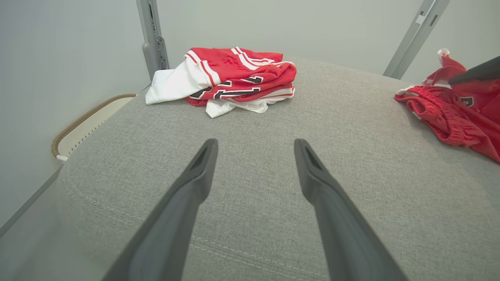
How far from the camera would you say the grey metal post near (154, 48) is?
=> 82.4cm.
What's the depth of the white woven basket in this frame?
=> The camera is 48.5cm from the white woven basket.
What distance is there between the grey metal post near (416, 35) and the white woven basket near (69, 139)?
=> Approximately 113.6cm.
